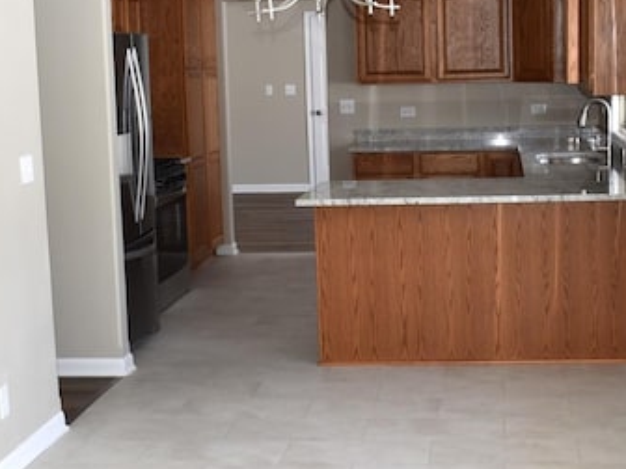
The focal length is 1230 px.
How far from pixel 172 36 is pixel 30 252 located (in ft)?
13.1

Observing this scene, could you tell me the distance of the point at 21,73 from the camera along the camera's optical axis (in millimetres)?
4977

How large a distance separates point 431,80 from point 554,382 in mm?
4253

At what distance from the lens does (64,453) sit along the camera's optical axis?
16.6 feet

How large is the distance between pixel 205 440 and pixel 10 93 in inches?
63.3

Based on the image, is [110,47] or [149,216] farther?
[149,216]

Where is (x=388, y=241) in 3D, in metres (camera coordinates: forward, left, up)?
(6.21, -0.38, -0.03)

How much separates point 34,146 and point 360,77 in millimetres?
4871

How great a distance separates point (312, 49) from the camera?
12781 millimetres

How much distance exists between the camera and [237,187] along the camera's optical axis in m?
13.3

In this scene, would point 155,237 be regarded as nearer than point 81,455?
No

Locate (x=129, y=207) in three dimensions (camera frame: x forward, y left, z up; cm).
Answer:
(676, 99, 15)

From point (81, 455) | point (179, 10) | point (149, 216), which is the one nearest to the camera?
point (81, 455)

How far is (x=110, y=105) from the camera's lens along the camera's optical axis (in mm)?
6061

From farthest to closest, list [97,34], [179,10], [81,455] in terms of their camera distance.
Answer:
[179,10] > [97,34] > [81,455]

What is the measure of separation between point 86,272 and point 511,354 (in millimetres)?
2168

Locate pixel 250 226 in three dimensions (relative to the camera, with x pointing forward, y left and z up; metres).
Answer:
(11.22, 0.56, 0.08)

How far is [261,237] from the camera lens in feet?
34.8

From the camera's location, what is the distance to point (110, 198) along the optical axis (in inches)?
241

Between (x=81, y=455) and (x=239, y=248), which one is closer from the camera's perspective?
(x=81, y=455)

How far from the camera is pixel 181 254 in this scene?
27.4 ft

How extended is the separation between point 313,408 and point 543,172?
244 cm

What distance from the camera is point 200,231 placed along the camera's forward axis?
371 inches
